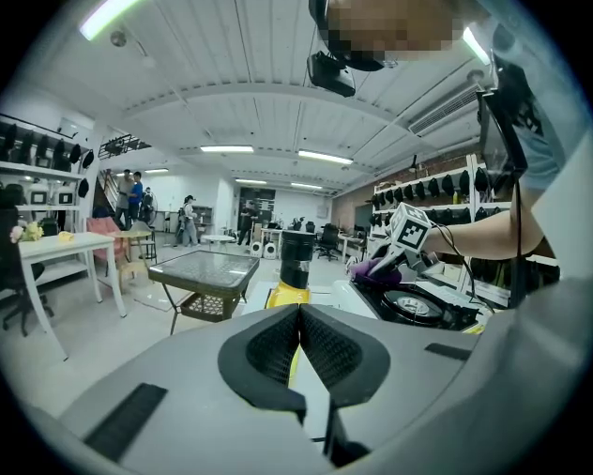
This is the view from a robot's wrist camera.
**The point at (216, 255) and the stove: which is further from the camera?**
point at (216, 255)

